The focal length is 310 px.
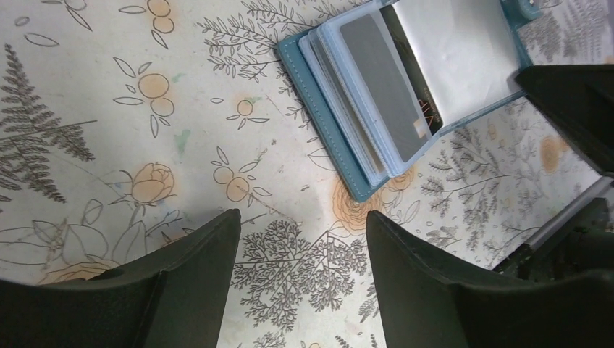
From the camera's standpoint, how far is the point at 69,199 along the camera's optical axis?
4.84 inches

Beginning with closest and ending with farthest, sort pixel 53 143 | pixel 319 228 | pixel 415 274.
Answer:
pixel 415 274, pixel 53 143, pixel 319 228

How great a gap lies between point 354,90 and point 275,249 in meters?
0.096

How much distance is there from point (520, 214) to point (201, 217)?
291mm

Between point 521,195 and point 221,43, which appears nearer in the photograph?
point 221,43

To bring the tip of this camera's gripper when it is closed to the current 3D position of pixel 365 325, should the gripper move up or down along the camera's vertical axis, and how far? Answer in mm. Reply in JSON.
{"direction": "down", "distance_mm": 74}

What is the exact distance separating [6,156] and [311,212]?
0.134 metres

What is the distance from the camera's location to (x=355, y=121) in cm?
17.6

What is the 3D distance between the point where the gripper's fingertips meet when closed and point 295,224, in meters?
0.026

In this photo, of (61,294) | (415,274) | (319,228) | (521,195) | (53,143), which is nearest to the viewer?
(61,294)

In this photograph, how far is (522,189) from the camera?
0.970ft

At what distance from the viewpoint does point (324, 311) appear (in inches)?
7.13

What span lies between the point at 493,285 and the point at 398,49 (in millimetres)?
161

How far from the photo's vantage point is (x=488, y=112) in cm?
20.9

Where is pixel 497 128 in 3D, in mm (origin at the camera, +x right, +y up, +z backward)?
(169, 43, -276)

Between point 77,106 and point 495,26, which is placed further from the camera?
point 495,26

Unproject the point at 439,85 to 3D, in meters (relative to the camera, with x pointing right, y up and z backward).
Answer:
(0.085, 0.059, -0.200)

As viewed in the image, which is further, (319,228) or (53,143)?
(319,228)

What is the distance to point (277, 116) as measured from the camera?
6.68 inches

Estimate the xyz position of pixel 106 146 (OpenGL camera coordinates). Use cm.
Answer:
(-8.5, 1.3, -13.0)

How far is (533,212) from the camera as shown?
1.000 feet

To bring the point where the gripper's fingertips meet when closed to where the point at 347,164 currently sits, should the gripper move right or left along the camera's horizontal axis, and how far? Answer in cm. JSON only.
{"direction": "right", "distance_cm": 2.5}

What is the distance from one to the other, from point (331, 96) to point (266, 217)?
7.6cm

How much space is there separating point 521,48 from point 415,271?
0.194 m

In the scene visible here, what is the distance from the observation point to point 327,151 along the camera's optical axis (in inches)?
7.30

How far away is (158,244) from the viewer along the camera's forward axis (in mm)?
139

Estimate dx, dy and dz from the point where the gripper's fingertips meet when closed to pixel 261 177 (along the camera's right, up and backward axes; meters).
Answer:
(-0.022, 0.018, -0.015)
